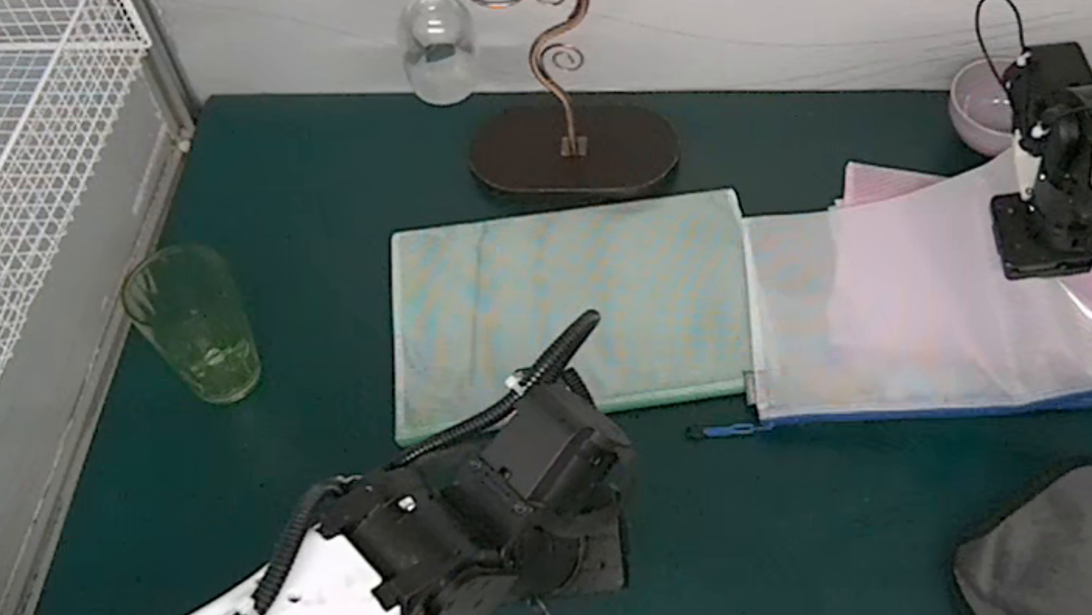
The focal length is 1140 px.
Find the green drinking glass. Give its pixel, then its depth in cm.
(185, 301), 96.3 cm
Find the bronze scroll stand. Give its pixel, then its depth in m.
(560, 148), 1.177 m
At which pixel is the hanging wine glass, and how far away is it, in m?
(437, 31), 0.980 m
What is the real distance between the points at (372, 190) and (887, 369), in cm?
55.1
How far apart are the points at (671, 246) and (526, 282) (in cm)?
14.5
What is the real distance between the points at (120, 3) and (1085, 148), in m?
0.671
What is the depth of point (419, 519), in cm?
57.3
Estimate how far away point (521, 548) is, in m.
0.630
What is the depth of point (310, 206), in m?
1.155
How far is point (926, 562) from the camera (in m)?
0.930
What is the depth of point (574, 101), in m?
1.135
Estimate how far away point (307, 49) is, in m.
1.200
